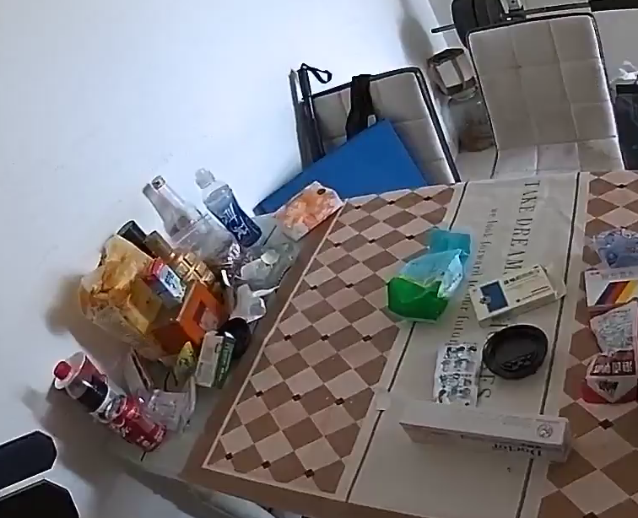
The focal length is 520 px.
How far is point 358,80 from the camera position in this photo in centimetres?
152.2

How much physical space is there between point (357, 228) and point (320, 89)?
2.504ft

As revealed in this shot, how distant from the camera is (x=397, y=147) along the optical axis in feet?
4.918

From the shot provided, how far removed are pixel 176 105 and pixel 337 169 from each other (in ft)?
1.554

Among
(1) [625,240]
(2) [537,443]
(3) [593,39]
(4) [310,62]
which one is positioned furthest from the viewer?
(4) [310,62]

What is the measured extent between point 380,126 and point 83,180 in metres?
0.826

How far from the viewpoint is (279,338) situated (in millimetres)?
933

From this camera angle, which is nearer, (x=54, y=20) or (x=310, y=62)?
(x=54, y=20)

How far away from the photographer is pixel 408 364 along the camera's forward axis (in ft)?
2.433

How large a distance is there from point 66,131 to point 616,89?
2.208m

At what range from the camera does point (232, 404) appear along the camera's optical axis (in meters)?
0.866

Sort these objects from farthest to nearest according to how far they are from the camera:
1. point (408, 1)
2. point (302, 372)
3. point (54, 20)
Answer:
point (408, 1), point (54, 20), point (302, 372)

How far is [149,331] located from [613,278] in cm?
82.0

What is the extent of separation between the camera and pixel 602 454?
1.625ft

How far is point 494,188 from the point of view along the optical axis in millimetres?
973

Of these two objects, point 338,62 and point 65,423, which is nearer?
point 65,423

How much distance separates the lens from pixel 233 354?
3.092 ft

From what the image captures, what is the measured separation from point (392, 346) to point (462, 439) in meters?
0.227

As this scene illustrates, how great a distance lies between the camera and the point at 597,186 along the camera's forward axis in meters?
0.842

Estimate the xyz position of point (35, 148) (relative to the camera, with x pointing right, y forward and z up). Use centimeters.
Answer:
(-58.0, 94.3, 25.6)

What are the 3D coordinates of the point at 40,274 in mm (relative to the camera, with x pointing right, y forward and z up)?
(-556, 941, -2)

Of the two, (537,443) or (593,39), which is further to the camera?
(593,39)

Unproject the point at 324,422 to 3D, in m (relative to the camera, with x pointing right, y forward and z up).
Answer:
(0.006, 0.736, -0.237)
